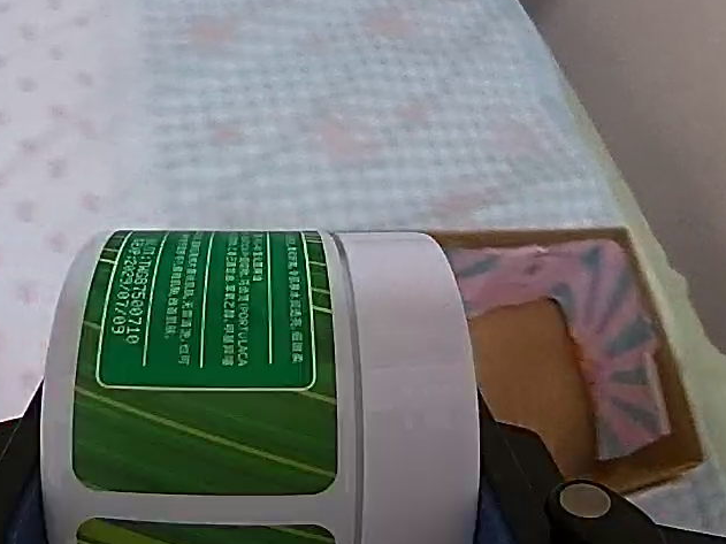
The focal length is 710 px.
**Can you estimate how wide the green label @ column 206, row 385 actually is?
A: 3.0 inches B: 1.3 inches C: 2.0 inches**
B

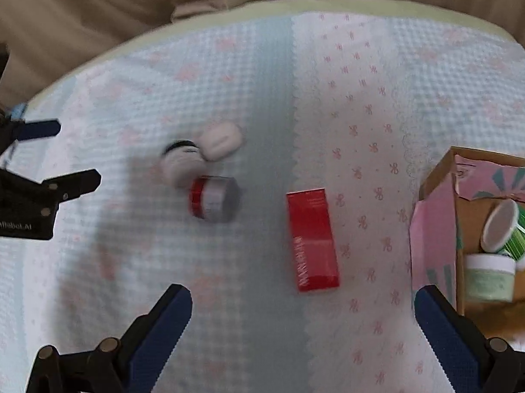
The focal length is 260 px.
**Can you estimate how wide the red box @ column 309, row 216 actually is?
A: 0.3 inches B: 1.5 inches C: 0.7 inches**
B

